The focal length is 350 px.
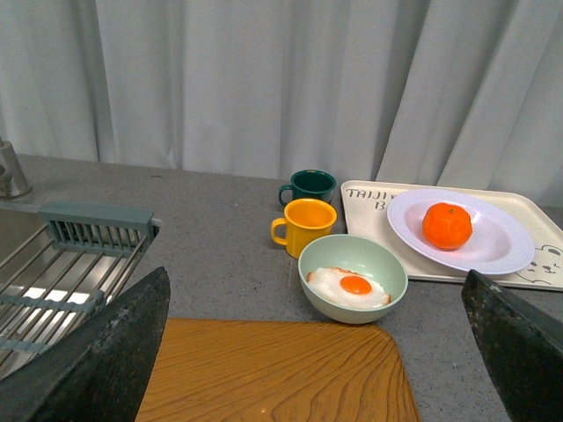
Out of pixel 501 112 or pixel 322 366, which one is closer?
pixel 322 366

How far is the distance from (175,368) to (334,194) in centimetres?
44.1

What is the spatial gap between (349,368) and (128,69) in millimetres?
608

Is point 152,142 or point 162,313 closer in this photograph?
point 162,313

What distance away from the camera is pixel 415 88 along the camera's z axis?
0.595 m

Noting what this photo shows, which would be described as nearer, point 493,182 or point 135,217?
point 135,217

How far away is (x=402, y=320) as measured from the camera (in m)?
0.440

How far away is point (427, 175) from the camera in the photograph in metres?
0.703

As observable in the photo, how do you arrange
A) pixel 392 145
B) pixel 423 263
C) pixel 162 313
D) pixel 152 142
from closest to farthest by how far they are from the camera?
pixel 162 313 < pixel 423 263 < pixel 392 145 < pixel 152 142

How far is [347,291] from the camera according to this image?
439 mm

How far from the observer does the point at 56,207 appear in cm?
60.5

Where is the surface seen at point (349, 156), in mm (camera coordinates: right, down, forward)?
(134, -117, 687)

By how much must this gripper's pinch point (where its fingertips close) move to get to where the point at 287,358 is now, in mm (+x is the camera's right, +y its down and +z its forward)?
(-4, 132, 269)

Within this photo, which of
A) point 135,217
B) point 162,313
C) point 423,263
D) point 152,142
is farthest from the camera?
point 152,142

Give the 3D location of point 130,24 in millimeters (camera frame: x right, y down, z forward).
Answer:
(-254, -325, 589)

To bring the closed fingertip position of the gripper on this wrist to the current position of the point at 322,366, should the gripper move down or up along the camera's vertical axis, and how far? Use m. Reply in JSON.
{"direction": "down", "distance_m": 0.138}

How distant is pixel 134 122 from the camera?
2.280 feet

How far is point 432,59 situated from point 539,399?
605mm

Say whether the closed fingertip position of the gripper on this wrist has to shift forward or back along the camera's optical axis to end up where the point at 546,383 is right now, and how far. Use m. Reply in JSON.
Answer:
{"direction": "back", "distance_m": 0.031}

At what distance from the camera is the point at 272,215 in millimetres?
619

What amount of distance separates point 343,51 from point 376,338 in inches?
17.85

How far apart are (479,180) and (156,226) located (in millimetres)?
615

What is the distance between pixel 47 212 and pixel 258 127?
0.398 meters

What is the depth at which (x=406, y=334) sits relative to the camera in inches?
16.58

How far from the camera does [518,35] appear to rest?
1.741 ft

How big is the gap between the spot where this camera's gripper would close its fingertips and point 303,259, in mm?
354

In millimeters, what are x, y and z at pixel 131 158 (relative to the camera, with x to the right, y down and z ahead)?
(-320, -123, 749)
